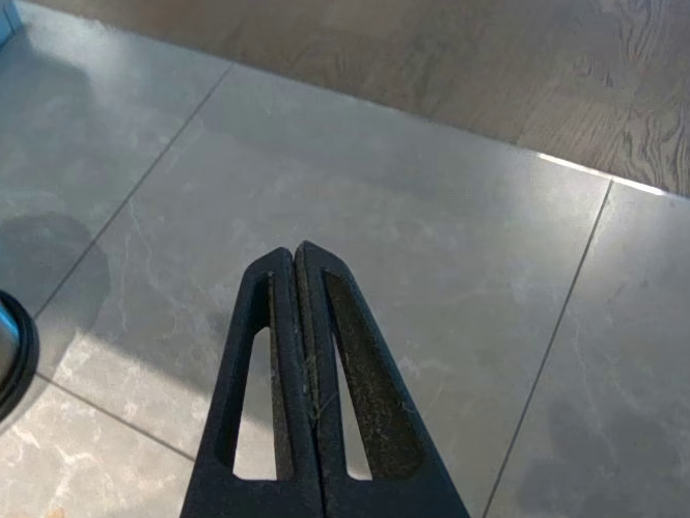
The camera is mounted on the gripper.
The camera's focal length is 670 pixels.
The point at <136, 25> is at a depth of 111.8 cm.
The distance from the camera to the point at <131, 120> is 99.7 cm.
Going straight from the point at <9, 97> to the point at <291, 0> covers 49.3 cm.
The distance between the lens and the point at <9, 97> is 102.2 cm.
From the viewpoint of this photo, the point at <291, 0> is 115.0 cm away.
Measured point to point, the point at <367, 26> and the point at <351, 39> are 4.1 cm apart.
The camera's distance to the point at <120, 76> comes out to 105.0 cm.
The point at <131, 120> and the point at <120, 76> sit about 10.4 cm from each other.
